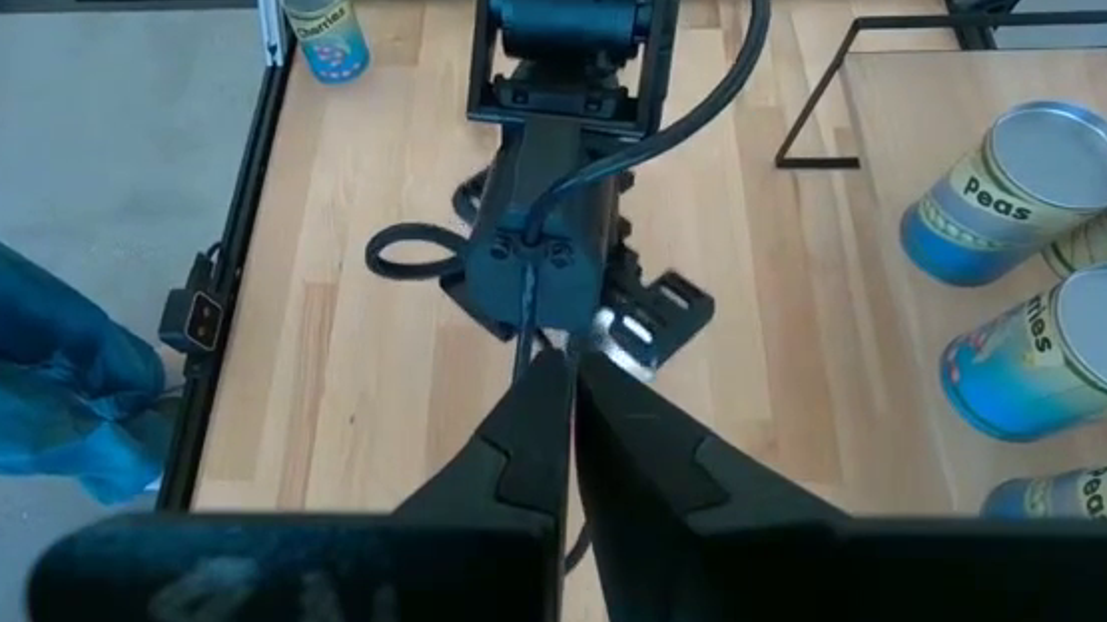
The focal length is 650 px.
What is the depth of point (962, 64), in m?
0.47
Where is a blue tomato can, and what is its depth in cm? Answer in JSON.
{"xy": [1040, 369], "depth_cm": 31.2}
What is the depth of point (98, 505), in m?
1.34
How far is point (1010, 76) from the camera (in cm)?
46.8
